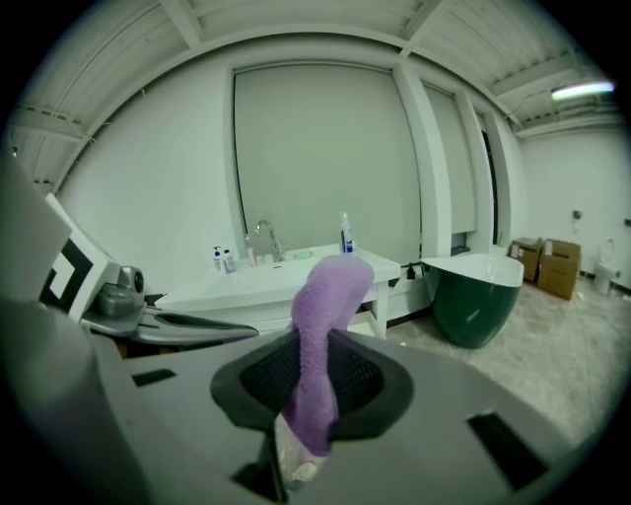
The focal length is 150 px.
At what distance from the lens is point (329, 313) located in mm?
98

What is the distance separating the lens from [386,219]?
120.4 cm

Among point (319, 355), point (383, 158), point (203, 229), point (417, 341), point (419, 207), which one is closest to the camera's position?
point (319, 355)

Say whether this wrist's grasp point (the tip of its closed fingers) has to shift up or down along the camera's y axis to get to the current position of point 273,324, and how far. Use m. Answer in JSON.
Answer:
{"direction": "down", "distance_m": 0.217}

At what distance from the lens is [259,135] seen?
91.7 cm

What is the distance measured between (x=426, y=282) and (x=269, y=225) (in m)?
1.140

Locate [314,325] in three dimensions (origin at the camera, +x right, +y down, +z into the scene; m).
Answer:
(-0.002, 0.049, 0.095)

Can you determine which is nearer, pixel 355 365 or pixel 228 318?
pixel 355 365

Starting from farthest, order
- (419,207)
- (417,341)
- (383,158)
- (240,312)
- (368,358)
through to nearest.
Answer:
(419,207)
(383,158)
(417,341)
(240,312)
(368,358)

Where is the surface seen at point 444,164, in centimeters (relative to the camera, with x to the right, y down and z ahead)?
(113.7, -80.9, 97.3)

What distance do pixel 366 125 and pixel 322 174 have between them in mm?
609

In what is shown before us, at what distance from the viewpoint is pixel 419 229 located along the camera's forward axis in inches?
50.12

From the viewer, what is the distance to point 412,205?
1.210 metres

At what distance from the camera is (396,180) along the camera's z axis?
1136 mm

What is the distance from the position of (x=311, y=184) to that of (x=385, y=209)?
651 mm

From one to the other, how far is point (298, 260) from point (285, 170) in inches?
27.18

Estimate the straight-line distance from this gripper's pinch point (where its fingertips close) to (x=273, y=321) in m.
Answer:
0.498

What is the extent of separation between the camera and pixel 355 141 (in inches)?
40.12

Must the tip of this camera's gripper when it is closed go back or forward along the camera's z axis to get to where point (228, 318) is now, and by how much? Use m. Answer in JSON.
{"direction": "forward", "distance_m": 0.395}

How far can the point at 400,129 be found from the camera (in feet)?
3.394

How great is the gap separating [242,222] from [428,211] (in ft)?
5.202

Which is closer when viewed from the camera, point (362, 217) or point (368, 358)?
point (368, 358)

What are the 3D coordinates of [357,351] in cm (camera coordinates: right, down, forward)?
(2.2, 5.2, 7.1)

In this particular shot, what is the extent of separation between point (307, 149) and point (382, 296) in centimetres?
110.7

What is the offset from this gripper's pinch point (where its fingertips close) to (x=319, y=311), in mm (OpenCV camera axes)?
(9, -14, -9)

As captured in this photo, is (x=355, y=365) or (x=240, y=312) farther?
(x=240, y=312)

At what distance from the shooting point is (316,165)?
3.369 feet
